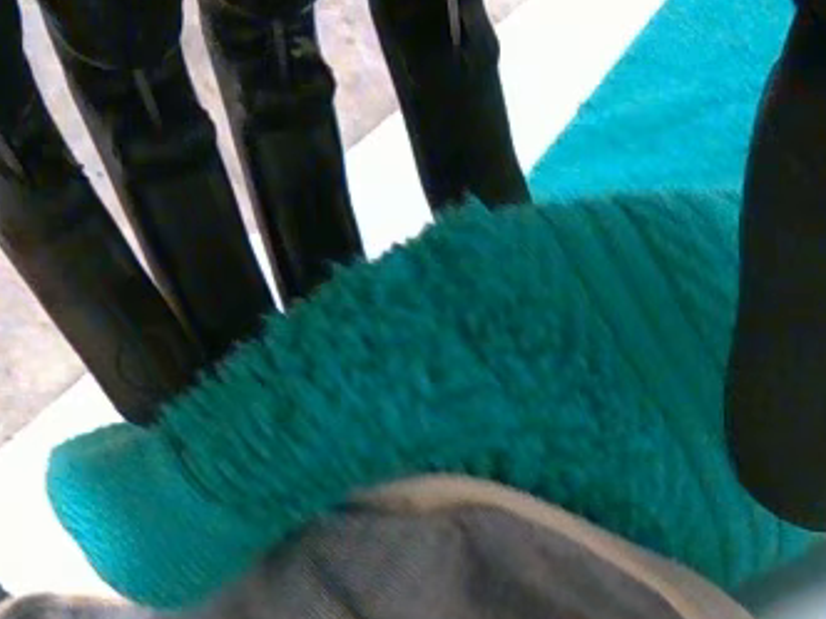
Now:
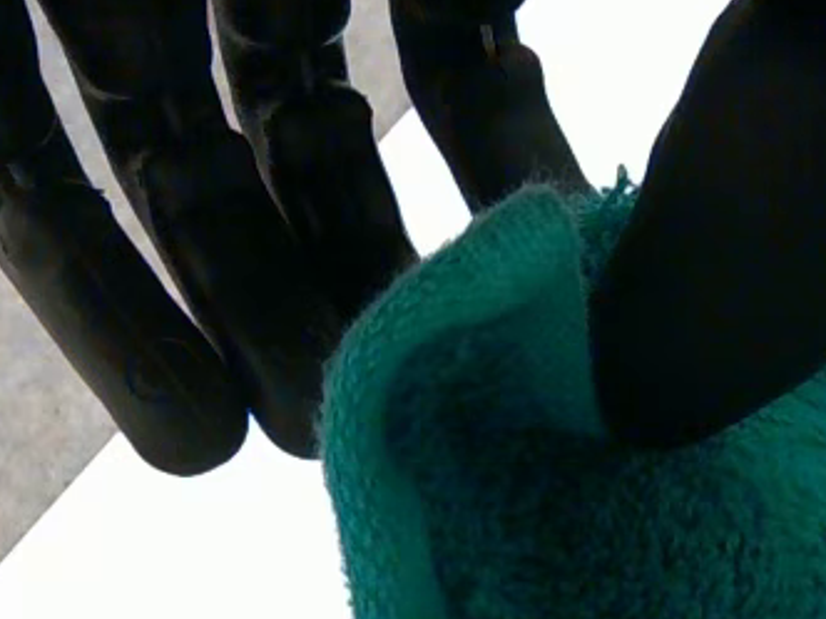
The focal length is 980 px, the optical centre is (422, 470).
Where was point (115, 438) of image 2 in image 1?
[54, 404]
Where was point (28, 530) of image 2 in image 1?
out of view
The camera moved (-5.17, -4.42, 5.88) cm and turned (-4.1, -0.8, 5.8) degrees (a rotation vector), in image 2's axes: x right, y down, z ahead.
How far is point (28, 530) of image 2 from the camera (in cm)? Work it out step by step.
Match in image 1: out of view, so can't triangulate
Depth by eye ≈ 54.6 cm
